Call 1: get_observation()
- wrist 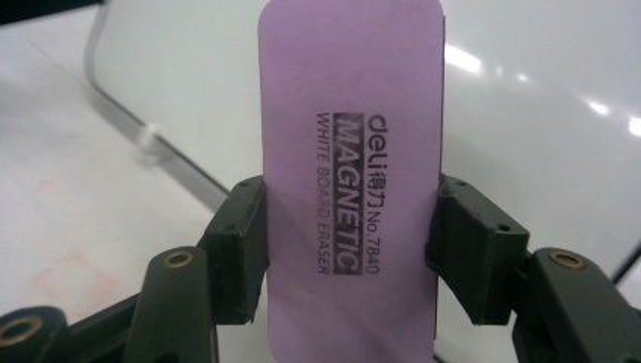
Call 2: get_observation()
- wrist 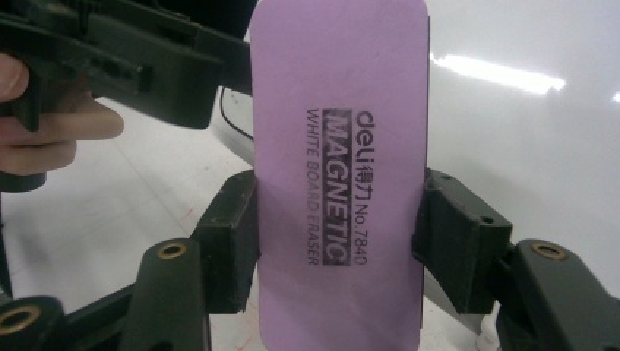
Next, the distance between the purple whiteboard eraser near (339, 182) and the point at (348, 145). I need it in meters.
0.011 meters
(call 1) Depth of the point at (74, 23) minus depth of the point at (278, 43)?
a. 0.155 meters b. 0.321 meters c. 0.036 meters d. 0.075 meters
b. 0.321 meters
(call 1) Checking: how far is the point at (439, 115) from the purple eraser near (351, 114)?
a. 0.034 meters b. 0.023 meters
b. 0.023 meters
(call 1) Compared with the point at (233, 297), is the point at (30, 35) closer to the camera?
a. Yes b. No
b. No
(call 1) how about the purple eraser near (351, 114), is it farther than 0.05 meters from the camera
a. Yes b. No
a. Yes
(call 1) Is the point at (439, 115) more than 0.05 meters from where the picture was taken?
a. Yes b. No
a. Yes
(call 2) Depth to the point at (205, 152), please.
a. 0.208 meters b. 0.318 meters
b. 0.318 meters
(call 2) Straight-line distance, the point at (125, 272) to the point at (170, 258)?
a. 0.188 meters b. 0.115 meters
a. 0.188 meters
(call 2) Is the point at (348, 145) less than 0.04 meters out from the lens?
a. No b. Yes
a. No
